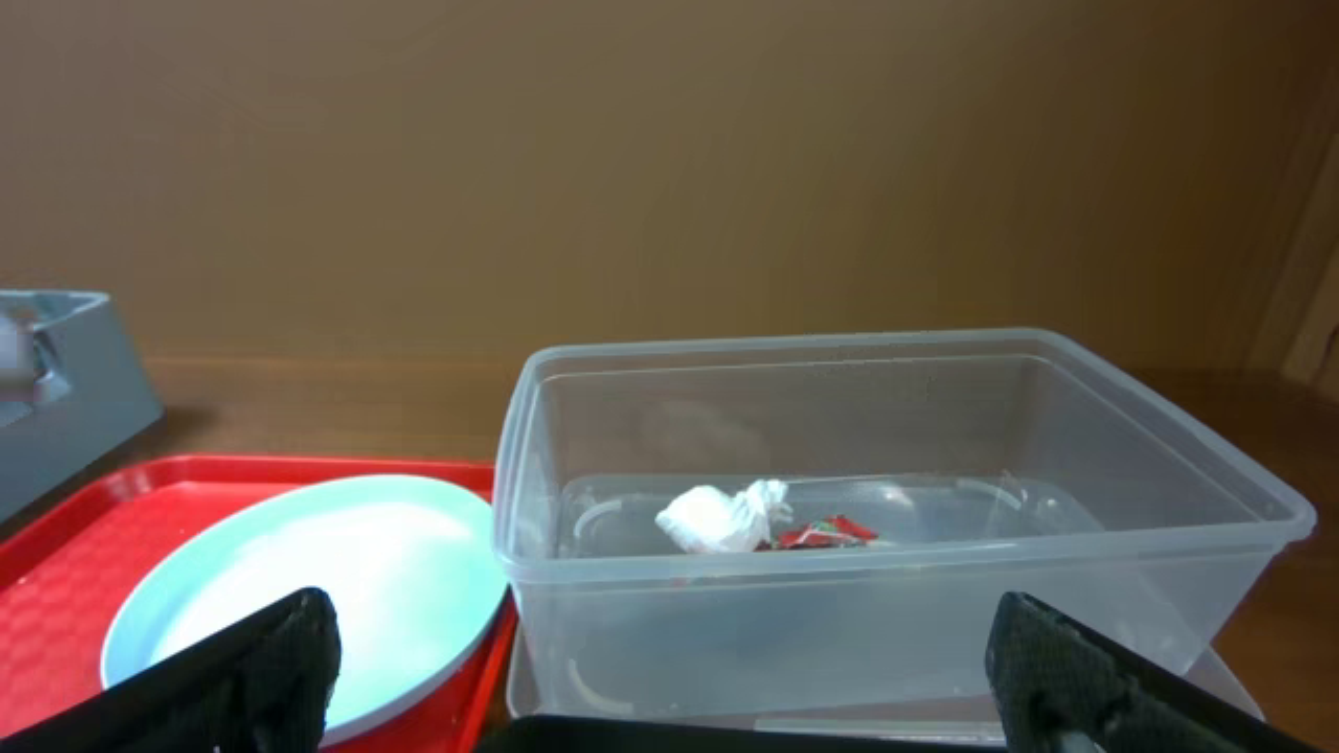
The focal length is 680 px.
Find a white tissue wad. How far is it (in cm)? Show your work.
Pixel: (718, 523)
Opposite edges: (660, 525), (791, 512)
Apparent size = sqrt((791 - 660)**2 + (525 - 512)**2) = 132 px
Physical size ~ 7.4 cm
Depth = focal length * physical size / apparent size = 680 * 7.4 / 132 = 38.1 cm
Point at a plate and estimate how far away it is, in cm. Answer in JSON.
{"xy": [379, 540], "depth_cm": 38.6}
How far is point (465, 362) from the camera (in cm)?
62.7
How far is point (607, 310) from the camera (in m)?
0.609
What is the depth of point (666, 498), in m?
0.419
